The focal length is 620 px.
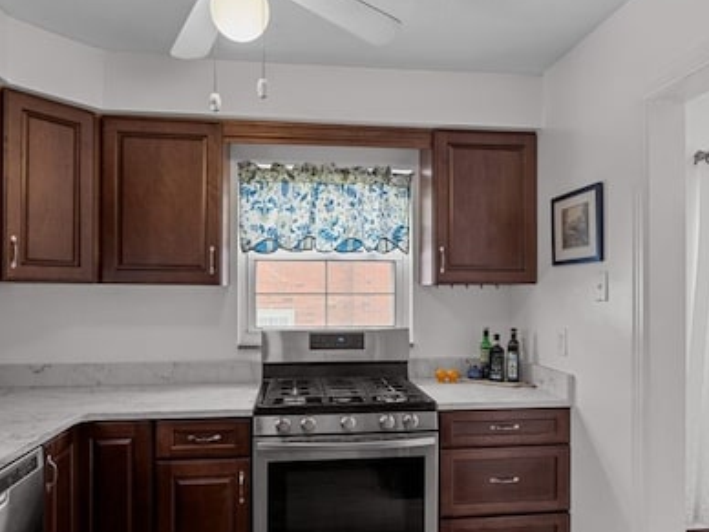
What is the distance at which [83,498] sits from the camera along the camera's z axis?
92.9 inches

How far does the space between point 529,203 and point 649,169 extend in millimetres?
963

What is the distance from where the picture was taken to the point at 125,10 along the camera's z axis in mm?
2452

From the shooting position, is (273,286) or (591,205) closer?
(591,205)

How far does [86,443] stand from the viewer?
2.39m

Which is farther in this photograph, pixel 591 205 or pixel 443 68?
pixel 443 68

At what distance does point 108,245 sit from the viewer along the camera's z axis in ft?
9.32

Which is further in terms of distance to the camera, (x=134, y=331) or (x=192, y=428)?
(x=134, y=331)

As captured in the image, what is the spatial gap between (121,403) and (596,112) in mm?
2328

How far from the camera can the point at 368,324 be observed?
3368mm

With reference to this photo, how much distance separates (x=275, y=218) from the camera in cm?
327

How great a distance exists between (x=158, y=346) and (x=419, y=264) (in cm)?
143

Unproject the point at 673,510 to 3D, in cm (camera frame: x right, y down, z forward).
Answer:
(114, 87, 212)

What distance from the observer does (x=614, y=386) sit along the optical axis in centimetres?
235

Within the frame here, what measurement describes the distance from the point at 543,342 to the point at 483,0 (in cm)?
158

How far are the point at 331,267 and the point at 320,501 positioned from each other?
1.30 metres

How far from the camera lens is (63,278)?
2.71 metres

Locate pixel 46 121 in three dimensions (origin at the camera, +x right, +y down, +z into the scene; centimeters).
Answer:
(-131, -61, 269)

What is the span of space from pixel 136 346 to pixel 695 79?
8.78 feet

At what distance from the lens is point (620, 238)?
2.34m

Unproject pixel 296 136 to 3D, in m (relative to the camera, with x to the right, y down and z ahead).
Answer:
(-0.28, -0.62, 3.03)
